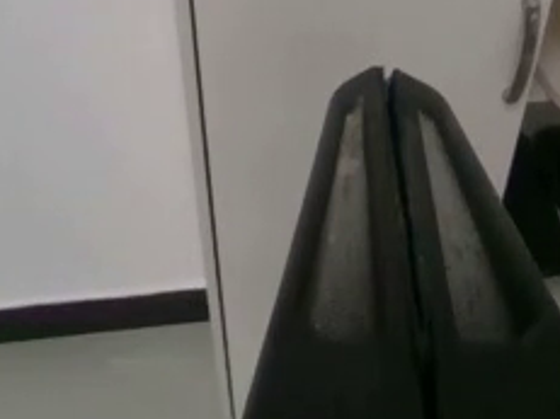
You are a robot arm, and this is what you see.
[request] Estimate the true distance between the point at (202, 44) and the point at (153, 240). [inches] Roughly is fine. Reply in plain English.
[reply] Roughly 27 inches.
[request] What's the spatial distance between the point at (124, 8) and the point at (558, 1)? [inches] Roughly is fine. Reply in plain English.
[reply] It's about 19 inches.
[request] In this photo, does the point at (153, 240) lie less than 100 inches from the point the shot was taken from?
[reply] yes
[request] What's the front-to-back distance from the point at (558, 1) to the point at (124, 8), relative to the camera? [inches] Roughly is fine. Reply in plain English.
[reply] The gap is 5 inches.
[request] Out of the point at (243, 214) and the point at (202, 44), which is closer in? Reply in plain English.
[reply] The point at (202, 44), it seems.
